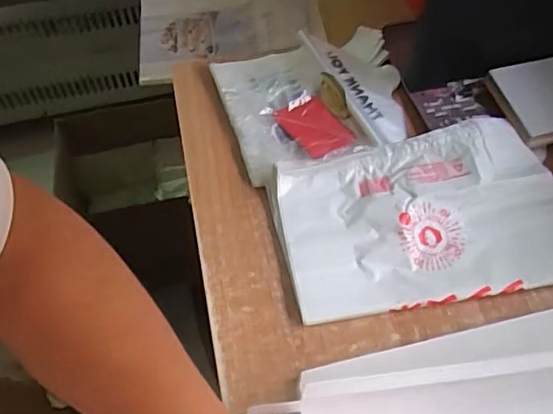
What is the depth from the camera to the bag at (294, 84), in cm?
69.2
